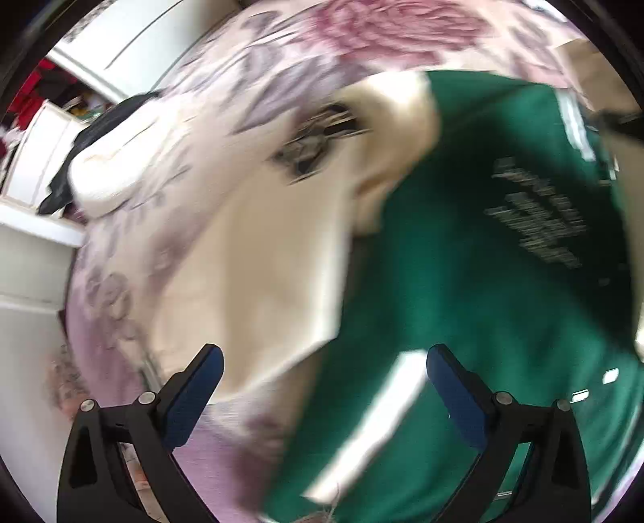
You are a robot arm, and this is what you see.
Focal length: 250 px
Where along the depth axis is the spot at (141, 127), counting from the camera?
Roughly 30.5 cm

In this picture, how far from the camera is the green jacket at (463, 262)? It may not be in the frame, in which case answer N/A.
Roughly 16.5 cm

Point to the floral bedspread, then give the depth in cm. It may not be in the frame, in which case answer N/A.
(250, 73), 31.7 cm

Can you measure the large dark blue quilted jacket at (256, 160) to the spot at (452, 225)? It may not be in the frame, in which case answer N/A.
N/A

